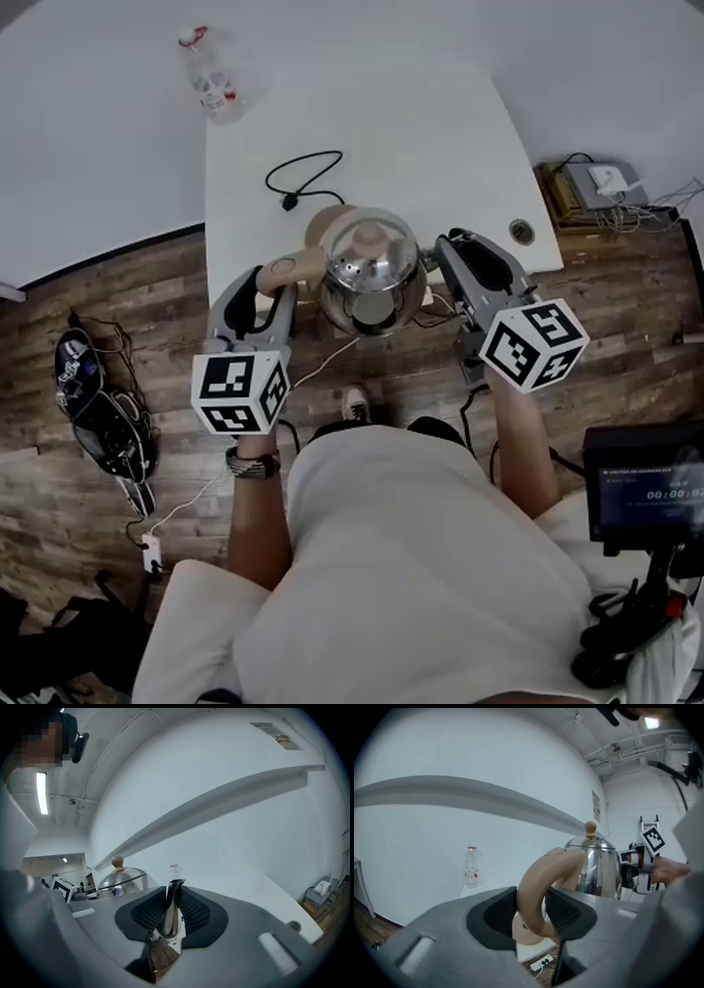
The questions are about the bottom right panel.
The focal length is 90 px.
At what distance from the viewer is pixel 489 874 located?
2.143ft

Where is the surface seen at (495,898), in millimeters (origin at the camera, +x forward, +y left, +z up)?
(74, 33, -49)

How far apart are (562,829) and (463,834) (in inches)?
39.94

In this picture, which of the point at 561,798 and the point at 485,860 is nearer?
the point at 485,860

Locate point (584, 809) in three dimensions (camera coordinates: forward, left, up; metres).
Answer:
(0.957, -0.728, 0.520)

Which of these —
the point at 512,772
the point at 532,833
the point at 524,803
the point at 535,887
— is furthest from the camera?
the point at 532,833

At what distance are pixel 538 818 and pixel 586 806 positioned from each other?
2.565ft

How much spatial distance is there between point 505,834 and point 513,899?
644 mm

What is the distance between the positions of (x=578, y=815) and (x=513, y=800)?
0.757m

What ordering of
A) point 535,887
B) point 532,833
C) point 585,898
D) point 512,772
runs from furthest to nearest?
1. point 532,833
2. point 512,772
3. point 535,887
4. point 585,898

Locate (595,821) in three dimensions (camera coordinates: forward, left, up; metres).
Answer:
(1.146, -1.080, 0.443)

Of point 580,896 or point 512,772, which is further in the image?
point 512,772

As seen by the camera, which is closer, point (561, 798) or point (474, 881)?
point (474, 881)

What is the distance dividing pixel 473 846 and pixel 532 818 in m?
0.565

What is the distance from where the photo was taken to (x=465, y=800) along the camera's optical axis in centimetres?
51.9

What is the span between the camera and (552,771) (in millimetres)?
679

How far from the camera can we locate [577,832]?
1.137 meters

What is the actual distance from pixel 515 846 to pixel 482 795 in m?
0.502

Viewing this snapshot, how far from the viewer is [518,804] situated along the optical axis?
2.314 feet

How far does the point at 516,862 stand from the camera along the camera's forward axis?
29.71 inches

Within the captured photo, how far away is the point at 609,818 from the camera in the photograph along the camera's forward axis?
4.657 feet

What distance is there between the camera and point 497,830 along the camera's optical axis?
2.162 ft

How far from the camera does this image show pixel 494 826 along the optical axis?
64.2 cm
